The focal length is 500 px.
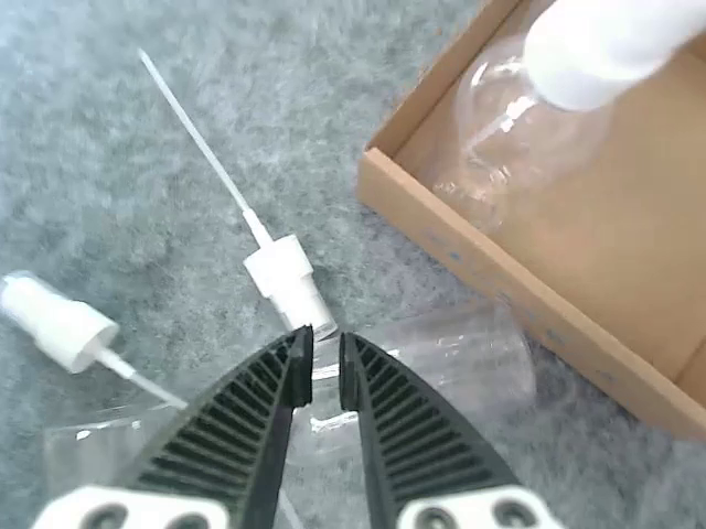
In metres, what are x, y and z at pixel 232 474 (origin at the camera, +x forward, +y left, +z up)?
(0.086, 0.023, -0.036)

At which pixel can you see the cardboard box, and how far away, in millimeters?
(498, 281), 174 millimeters

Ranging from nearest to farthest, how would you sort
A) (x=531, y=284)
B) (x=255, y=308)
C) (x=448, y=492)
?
(x=448, y=492) < (x=531, y=284) < (x=255, y=308)

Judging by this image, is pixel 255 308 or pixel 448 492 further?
pixel 255 308

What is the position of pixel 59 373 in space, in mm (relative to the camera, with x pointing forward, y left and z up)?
(202, 123, -43)

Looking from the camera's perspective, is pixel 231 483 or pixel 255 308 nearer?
pixel 231 483

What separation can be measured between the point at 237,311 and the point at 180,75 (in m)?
0.112

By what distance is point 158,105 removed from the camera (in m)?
0.224

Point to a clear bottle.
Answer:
(463, 358)

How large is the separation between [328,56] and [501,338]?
0.487 ft

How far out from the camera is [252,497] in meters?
0.083

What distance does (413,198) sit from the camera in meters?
0.162

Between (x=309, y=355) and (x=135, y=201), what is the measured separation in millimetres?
132

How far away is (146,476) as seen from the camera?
8.3 cm

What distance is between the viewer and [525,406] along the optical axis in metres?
0.203

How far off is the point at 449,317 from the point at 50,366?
16.4cm

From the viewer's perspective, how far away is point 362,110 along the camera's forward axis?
0.734ft

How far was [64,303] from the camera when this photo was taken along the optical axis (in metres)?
0.191

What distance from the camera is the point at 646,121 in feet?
0.728
